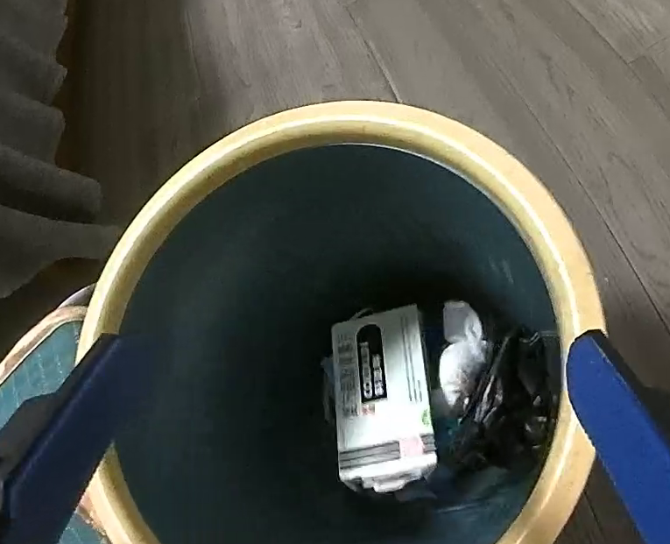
> Given the spot at (x=602, y=328) and the spot at (x=564, y=112), return the one closer to the camera.
The spot at (x=602, y=328)
> Quick one: depth of the spot at (x=614, y=137)? Round it. Don't use digits.
Forty-six centimetres
> Which of the spot at (x=363, y=170) and the spot at (x=104, y=352) is at the greater distance from the camera?
The spot at (x=363, y=170)
> Ranking the spot at (x=279, y=102) and the spot at (x=155, y=399) by distance from the camera, which comes out farther?
The spot at (x=279, y=102)
> what's the real distance the spot at (x=602, y=328) to the spot at (x=279, y=102)
Round it. Don't use digits.
Fifty-six centimetres
> How far is it from the spot at (x=363, y=170) over to the spot at (x=104, y=352)? Round it. Don't use digits.
Twenty centimetres
